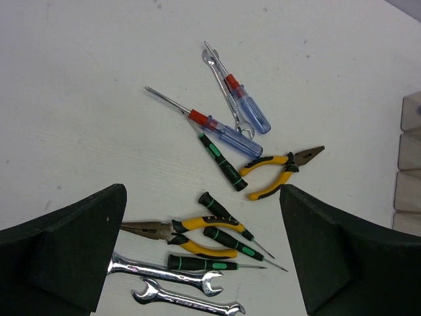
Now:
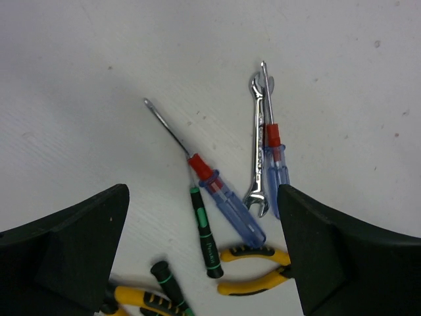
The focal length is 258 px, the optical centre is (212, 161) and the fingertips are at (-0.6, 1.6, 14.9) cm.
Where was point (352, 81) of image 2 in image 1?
[263, 35]
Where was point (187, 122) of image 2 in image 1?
[177, 96]
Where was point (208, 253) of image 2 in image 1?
[230, 172]
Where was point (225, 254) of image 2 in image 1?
[241, 170]
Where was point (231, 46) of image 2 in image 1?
[182, 41]
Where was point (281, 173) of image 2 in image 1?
[249, 101]
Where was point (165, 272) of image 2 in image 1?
[208, 197]
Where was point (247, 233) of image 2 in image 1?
[249, 150]
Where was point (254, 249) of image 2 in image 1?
[258, 159]
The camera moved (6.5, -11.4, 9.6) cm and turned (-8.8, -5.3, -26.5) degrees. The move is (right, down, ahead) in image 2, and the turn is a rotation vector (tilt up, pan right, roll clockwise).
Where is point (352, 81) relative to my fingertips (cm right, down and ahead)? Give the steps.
In image 1: (263, 35)
Lens distortion: small
Corrected for the turn = (263, 35) rotated by (8.8, 5.3, 26.5) degrees = (360, 25)
Disparity in y = 25 - 81 = -56 px
Pixels from centre = 25 - 161 = -136 px
Depth = (focal length * move down - pixels from centre * move ahead) / disparity = (258 * (-11.4) - (-136) * 9.6) / (-56) = (-2941.2 - (-1305.6)) / (-56) = -1635.6 / (-56) = 29.2 cm
Right of the camera ≈ 16.1 cm
Down from the camera ≈ -9.2 cm
From the fingertips = (right, down, depth) - fingertips = (16.1, -9.2, 29.2) - (-0.6, 1.6, 14.9) = (16.7, -10.8, 14.3) cm
Between the fingers? no
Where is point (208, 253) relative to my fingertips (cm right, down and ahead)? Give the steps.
In image 1: (230, 172)
Lens distortion: small
Corrected for the turn = (230, 172) rotated by (8.8, 5.3, 26.5) degrees = (256, 146)
Disparity in y = 146 - 253 = -107 px
Pixels from centre = 146 - 161 = -15 px
Depth = (focal length * move down - pixels from centre * move ahead) / disparity = (258 * (-11.4) - (-15) * 9.6) / (-107) = (-2941.2 - (-144)) / (-107) = -2797.2 / (-107) = 26.1 cm
Right of the camera = (x - centre x) * depth / focal length = (208 - 212) * 26.1 / 258 = -0.4 cm
Down from the camera = (y - centre y) * depth / focal length = (253 - 161) * 26.1 / 258 = 9.3 cm
From the fingertips = (right, down, depth) - fingertips = (-0.4, 9.3, 26.1) - (-0.6, 1.6, 14.9) = (0.2, 7.7, 11.2) cm
Between the fingers? no
